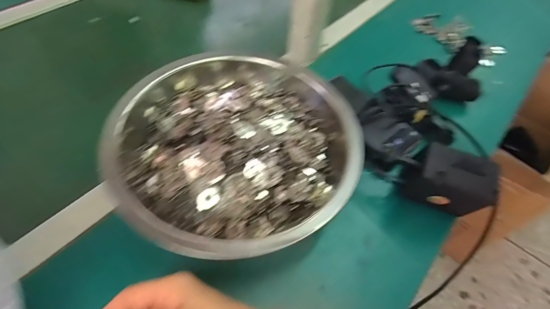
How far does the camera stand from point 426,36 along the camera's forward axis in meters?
0.58

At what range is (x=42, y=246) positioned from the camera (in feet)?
1.13

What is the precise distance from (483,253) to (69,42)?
1377 mm

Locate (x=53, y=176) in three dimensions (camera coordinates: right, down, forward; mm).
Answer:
(-389, 39, 537)

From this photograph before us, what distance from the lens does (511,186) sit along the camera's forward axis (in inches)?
30.54

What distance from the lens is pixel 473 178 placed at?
310 mm

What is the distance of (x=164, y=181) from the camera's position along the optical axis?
29.9 centimetres

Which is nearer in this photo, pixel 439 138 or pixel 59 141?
pixel 439 138

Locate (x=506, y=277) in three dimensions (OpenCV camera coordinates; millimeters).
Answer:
(813, 432, 1076)

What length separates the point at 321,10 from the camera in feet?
1.47

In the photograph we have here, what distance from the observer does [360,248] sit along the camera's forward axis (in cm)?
33.9

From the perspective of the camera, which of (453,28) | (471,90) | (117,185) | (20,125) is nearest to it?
(117,185)

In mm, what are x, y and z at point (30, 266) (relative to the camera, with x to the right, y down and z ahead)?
(-258, 119, 323)

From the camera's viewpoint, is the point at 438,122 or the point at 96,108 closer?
the point at 438,122

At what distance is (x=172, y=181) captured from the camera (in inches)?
11.70

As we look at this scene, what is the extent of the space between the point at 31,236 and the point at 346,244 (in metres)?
0.35

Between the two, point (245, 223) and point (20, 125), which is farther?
point (20, 125)

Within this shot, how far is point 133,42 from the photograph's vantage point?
0.67 metres

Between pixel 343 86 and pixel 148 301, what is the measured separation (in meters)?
0.38

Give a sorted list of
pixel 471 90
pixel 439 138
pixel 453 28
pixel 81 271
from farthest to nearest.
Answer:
pixel 453 28 > pixel 471 90 > pixel 439 138 > pixel 81 271

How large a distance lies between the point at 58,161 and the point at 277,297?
1.569 ft

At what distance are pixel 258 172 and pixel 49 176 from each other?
1.459ft

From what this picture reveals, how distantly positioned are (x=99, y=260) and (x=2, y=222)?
0.24 meters
